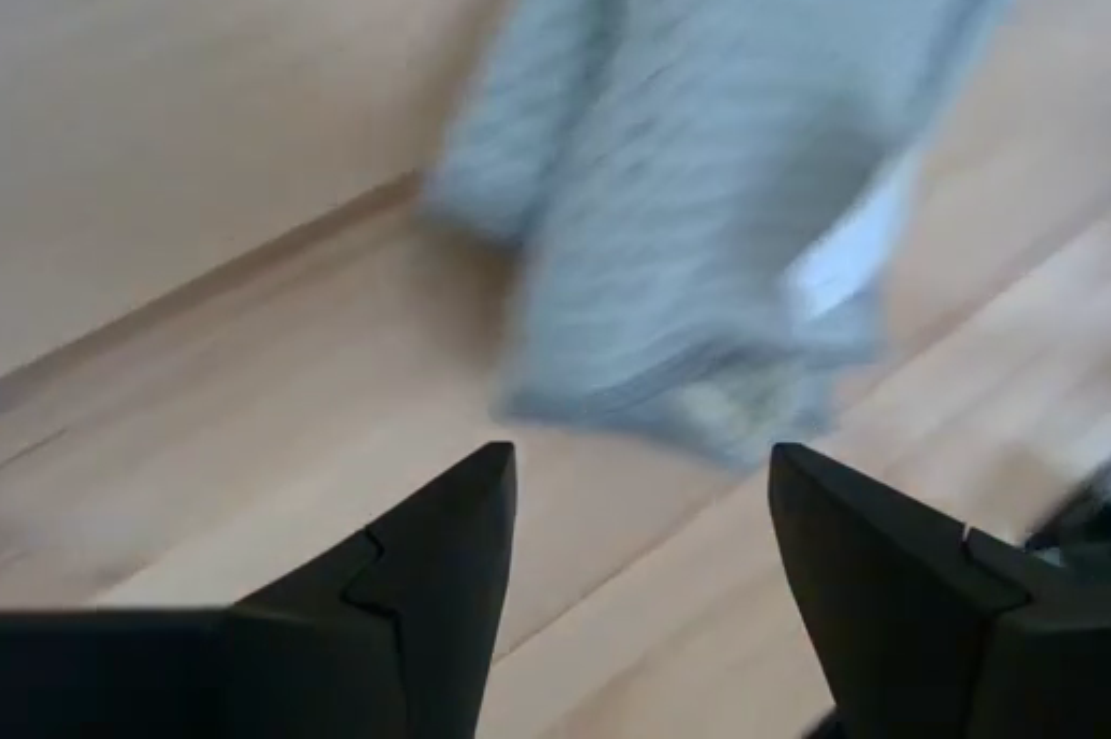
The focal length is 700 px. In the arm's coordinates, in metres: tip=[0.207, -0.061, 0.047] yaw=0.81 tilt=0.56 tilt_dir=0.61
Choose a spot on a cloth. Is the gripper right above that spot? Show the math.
Cloth: pixel (710, 203)
Where the gripper would land: (550, 398)
Offset right in the picture: about 0.035 m
Offset up in the picture: about 0.034 m
Picture right, in the arm's axes = (cos(yaw), sin(yaw)) = (cos(0.81), sin(0.81)) = (0.689, 0.724)
Picture up, in the arm's axes = (-sin(yaw), cos(yaw)) = (-0.724, 0.689)
Move = offset right * picture right + offset up * picture up = 0.035 * (0.689, 0.724) + 0.034 * (-0.724, 0.689) = (-0.001, 0.049) m
New position = tip + move = (0.207, -0.061) + (-0.001, 0.049) = (0.206, -0.012) m
Length of the move = sqrt((-0.001)^2 + 0.049^2) = 0.049 m
Lined up (within 0.02 m)? 0.049 >= 0.02, so no
